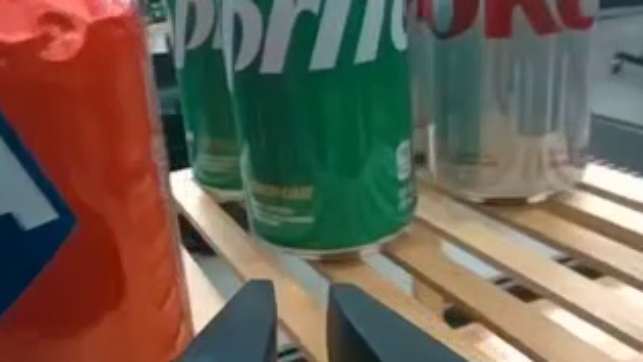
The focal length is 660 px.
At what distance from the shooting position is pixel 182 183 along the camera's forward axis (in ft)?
1.10

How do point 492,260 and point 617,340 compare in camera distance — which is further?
point 492,260

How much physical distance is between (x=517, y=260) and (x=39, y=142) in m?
0.18

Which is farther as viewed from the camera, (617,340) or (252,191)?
(252,191)

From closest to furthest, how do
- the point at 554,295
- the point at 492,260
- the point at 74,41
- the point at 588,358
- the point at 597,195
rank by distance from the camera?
the point at 74,41, the point at 588,358, the point at 554,295, the point at 492,260, the point at 597,195

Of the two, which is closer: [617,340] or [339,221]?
[617,340]

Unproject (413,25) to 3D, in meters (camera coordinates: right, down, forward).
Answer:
(0.038, -0.065, 0.287)

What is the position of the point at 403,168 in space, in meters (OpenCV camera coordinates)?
(0.028, -0.004, 0.242)

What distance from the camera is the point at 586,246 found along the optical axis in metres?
0.24

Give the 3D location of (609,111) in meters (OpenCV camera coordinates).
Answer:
(1.482, -0.360, 3.649)

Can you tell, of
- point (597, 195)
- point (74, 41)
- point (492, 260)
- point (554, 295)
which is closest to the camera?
point (74, 41)

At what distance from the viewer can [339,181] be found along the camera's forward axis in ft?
0.75

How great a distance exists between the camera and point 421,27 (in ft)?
0.92

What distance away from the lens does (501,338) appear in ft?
0.66

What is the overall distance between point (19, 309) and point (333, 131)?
132 mm

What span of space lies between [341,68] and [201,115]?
100 millimetres

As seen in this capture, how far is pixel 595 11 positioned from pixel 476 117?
2.26 inches

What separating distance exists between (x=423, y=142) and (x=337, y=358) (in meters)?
0.23

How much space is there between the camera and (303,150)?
0.739 ft

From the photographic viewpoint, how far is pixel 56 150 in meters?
0.10

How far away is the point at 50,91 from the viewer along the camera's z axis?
0.10 meters

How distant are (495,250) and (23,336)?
7.01 inches

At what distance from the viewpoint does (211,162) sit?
0.986 ft
